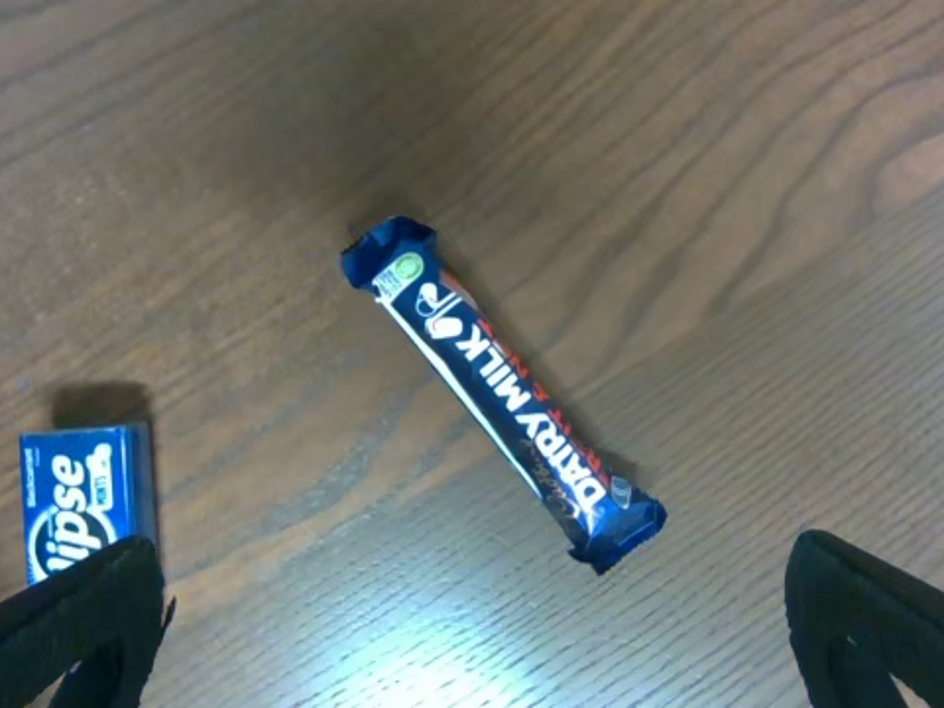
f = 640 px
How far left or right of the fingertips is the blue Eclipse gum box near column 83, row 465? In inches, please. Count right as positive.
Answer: -5.3
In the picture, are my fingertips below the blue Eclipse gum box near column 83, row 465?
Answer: yes
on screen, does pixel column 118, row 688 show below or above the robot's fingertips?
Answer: below
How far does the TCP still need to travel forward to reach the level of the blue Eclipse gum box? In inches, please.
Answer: 4.5
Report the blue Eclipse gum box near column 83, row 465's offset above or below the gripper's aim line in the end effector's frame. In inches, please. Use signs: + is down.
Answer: 2.3
